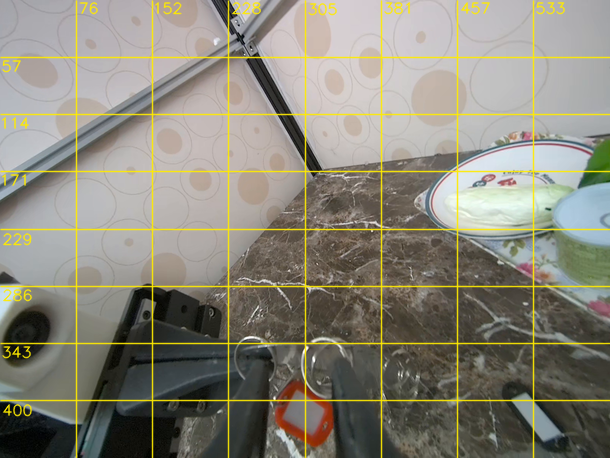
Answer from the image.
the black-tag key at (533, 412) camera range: 0.211 m
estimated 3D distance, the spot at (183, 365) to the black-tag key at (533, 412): 0.270 m
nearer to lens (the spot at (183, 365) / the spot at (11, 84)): The spot at (183, 365)
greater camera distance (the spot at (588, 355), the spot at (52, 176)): The spot at (52, 176)
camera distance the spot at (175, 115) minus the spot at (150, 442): 0.499 m
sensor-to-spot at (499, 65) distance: 0.422 m
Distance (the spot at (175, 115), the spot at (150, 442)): 0.677 m
